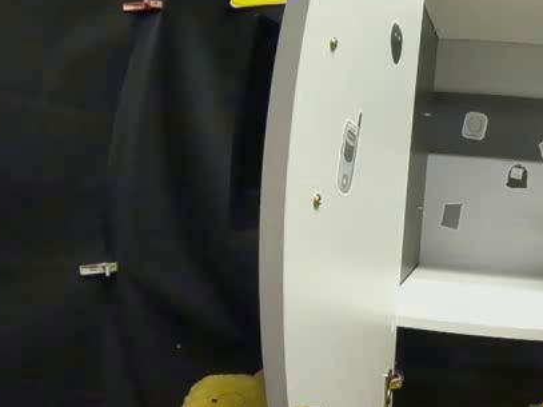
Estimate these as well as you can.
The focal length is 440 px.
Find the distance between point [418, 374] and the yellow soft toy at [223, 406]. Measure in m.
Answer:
about 0.333 metres
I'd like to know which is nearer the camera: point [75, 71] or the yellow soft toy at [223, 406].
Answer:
the yellow soft toy at [223, 406]
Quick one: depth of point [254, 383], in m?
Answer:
about 0.698 metres
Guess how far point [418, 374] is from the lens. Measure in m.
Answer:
about 0.609 metres
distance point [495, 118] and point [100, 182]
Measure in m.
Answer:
about 0.859 metres
